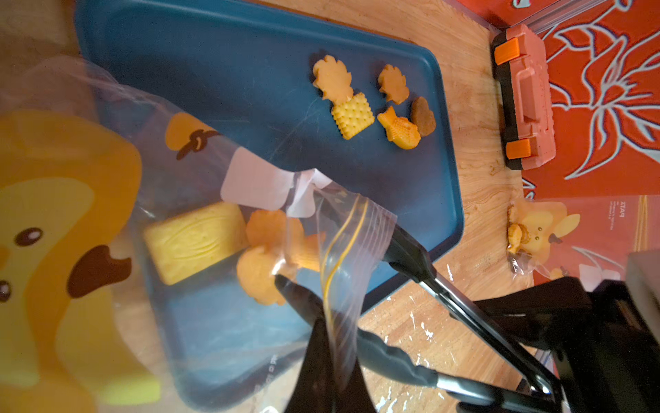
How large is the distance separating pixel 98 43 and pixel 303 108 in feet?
0.44

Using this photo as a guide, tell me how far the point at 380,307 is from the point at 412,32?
0.35 metres

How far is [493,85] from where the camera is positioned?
19.46 inches

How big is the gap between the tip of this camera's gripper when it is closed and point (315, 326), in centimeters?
1.0

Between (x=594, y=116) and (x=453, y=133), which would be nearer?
(x=453, y=133)

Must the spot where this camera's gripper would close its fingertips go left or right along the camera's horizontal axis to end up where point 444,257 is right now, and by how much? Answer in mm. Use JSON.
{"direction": "right", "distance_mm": 166}

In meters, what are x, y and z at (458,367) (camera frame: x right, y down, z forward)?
(0.189, 0.240, 0.352)

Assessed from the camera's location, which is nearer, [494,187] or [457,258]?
[457,258]

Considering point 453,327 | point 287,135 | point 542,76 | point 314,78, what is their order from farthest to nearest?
point 542,76 → point 453,327 → point 314,78 → point 287,135

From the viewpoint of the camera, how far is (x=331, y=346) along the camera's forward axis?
78 millimetres

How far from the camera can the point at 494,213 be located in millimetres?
463

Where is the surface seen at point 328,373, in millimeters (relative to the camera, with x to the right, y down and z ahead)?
(-2, 50, 70)

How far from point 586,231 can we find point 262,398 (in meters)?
0.56

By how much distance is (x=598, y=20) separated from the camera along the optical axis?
498 millimetres

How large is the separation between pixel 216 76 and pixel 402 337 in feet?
1.04

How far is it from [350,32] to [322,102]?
0.09m

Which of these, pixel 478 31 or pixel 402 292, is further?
pixel 478 31

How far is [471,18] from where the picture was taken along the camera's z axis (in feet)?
1.54

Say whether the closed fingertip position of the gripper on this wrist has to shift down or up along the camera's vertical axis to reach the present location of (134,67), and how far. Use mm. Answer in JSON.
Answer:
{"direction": "up", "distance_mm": 127}

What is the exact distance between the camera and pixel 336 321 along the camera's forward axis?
8.2 cm

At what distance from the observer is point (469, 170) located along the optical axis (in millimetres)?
411

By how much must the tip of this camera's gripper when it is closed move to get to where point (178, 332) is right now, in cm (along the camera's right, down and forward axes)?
(-9.9, 2.9, 5.2)

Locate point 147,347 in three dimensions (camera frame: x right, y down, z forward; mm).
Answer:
(-112, 83, 139)

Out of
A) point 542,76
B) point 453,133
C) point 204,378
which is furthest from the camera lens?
point 542,76

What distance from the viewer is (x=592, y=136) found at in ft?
1.74

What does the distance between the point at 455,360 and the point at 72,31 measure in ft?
1.67

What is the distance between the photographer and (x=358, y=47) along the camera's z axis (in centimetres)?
26.0
